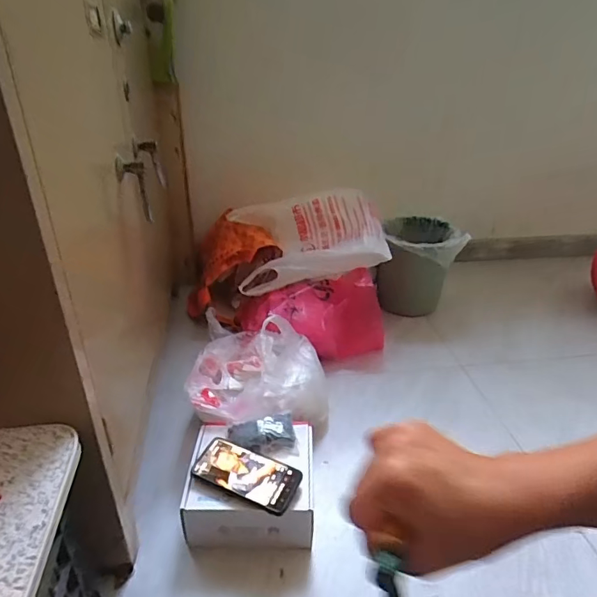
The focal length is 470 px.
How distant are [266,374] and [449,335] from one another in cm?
66.2

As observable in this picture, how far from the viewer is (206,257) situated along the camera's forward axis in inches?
60.68

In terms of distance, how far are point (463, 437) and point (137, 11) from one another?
1.24 meters

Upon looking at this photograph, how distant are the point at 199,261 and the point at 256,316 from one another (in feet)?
1.81

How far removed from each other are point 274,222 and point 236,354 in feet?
1.45

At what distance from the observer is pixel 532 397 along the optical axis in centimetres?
111.5

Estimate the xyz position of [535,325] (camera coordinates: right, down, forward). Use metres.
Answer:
(0.699, 0.078, 1.392)

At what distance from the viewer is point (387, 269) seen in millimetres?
1274

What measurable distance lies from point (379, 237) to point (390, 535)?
3.274 feet

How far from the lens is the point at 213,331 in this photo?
1172 millimetres

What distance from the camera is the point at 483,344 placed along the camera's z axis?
126.0cm

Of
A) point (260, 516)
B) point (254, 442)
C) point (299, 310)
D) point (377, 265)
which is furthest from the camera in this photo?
point (377, 265)

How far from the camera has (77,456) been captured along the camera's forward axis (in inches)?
20.41

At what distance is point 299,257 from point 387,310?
0.32 m

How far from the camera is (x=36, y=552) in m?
0.41

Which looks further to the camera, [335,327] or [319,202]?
[319,202]

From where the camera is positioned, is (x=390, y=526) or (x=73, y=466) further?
(x=73, y=466)

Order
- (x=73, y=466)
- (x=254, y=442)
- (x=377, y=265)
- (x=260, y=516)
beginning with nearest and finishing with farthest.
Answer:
(x=73, y=466), (x=260, y=516), (x=254, y=442), (x=377, y=265)

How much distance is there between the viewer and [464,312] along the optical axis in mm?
1405

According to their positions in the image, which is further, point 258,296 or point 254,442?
point 258,296

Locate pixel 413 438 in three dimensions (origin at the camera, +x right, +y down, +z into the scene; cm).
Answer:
(7.8, 9.6, 32.2)

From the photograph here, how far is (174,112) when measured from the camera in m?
1.29

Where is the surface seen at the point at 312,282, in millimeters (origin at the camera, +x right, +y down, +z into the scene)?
(35, -40, 1207)
